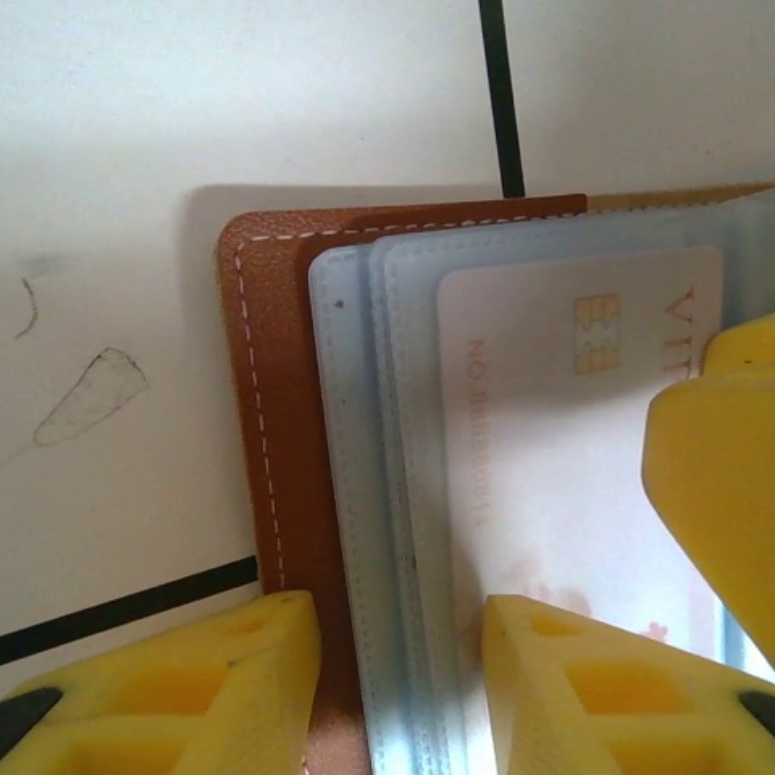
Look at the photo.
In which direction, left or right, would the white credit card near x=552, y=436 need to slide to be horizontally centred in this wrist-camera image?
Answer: Left.
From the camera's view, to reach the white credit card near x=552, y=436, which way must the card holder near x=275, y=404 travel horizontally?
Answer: Right.
